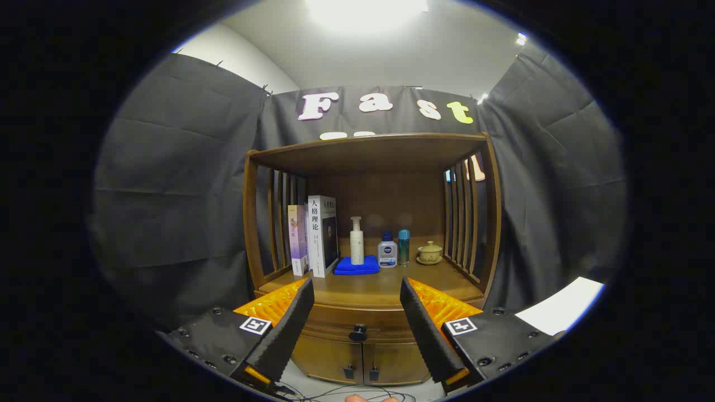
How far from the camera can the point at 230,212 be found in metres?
0.76

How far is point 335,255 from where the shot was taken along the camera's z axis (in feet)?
1.91

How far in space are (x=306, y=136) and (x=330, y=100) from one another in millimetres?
395

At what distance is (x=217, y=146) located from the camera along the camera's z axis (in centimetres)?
72.3

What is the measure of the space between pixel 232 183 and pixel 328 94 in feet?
3.21

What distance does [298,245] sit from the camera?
475 mm

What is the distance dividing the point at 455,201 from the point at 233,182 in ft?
3.38

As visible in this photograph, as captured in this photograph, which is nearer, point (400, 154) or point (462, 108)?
point (400, 154)

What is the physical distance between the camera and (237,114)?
82.0cm

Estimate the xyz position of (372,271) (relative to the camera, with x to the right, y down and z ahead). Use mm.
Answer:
(29, 209, 502)

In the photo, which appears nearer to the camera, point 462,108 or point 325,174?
point 325,174

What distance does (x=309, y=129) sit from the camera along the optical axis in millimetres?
1046

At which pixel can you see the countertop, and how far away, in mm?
(385, 287), 405 mm

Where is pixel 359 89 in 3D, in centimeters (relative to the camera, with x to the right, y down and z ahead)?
(-2.1, -104.7, 112.0)

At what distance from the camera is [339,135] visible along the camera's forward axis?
1.04 m

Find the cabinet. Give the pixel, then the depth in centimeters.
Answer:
(368, 223), 66.0 centimeters

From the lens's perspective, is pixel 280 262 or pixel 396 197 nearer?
pixel 280 262

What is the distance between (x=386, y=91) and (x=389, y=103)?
6.44 inches

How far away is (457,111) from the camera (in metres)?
1.15
